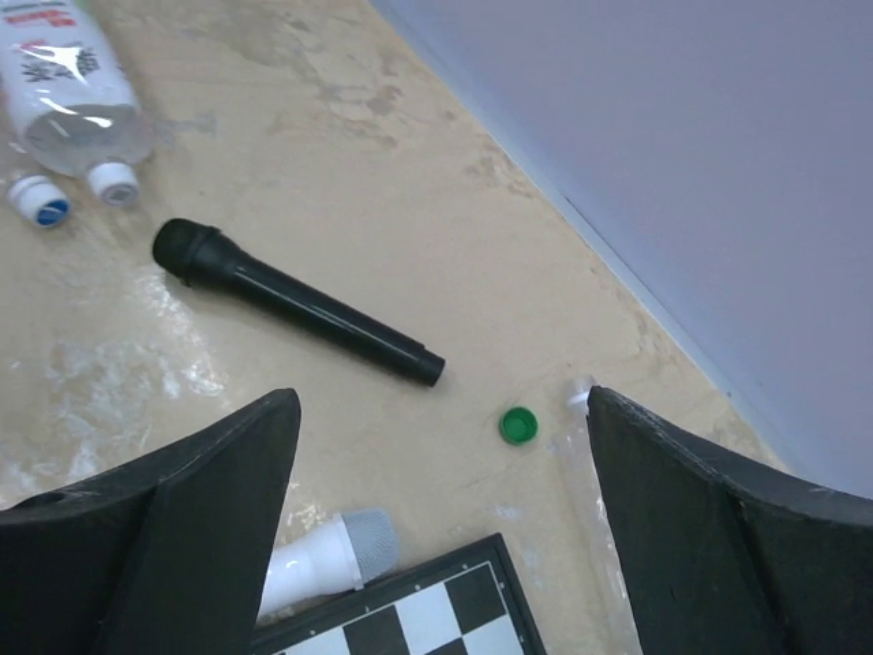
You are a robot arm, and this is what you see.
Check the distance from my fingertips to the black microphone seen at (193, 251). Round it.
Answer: 30 centimetres.
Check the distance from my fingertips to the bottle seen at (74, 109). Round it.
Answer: 39 centimetres.
